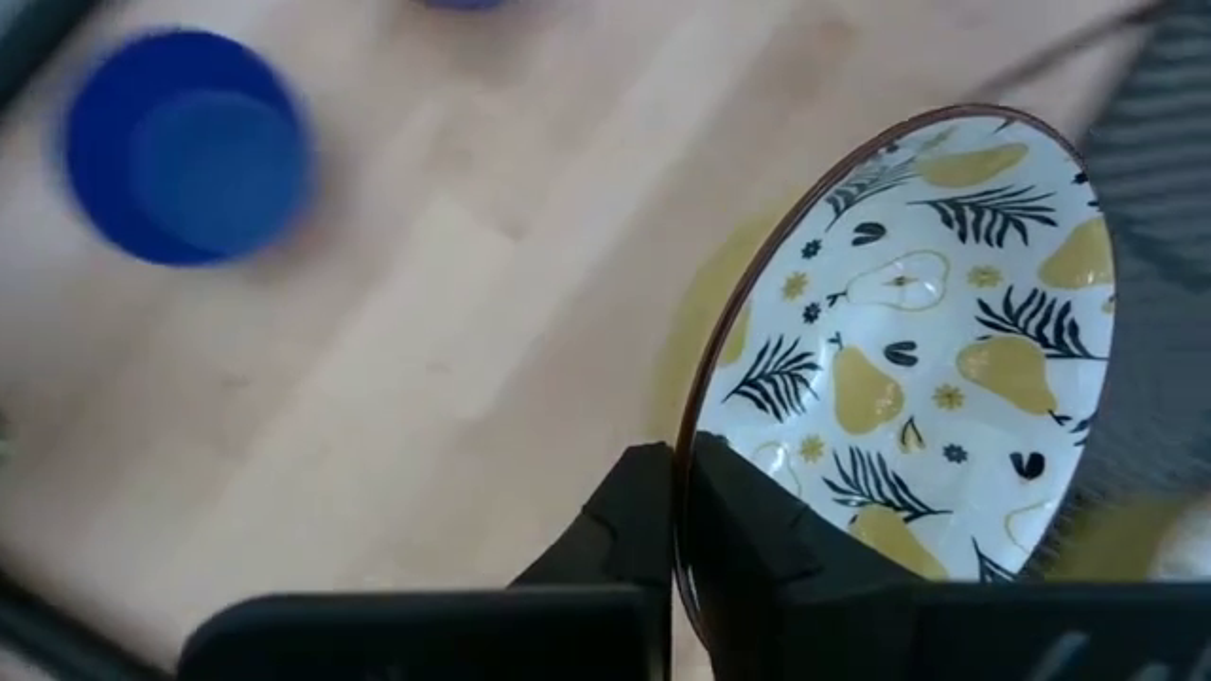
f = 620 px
Edge to edge, how wide is the blue bowl seen at column 186, row 139? No need to be exact. Tell me briefly.
About 5 inches.
Please determine how far apart the blue bowl seen at column 186, row 139 and the pear-patterned bowl seen at column 901, row 381 are. No need to be exact. Answer in a sentence.
My estimate is 15 inches.
